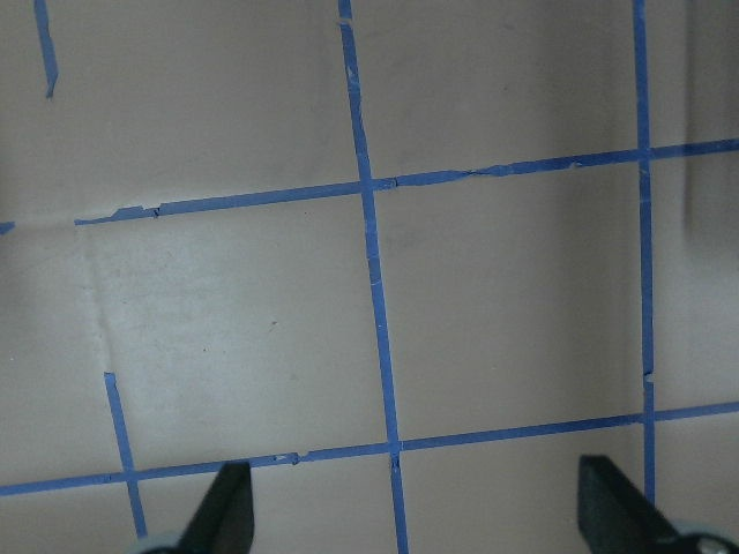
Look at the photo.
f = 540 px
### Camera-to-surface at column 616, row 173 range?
45.9 cm.

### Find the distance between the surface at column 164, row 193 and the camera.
45.4 cm.

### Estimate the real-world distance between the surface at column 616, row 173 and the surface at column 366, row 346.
26.3 cm.

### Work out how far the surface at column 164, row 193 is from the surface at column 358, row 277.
17.9 cm.

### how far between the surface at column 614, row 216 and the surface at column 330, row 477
34.8 cm.

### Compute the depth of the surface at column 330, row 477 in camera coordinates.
50.3 cm.

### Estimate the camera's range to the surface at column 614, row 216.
46.6 cm.

